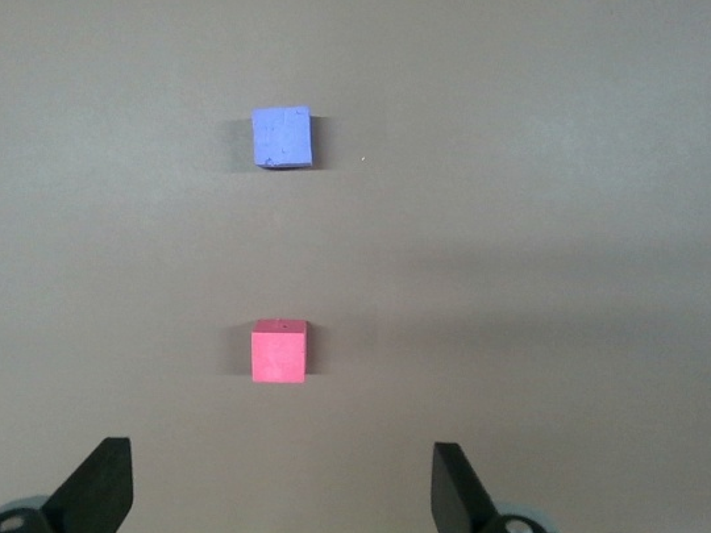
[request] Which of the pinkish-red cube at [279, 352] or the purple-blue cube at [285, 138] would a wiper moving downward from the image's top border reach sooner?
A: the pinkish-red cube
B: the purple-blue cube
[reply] B: the purple-blue cube
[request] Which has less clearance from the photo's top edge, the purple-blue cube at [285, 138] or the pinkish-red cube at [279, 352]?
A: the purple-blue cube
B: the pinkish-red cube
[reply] A: the purple-blue cube
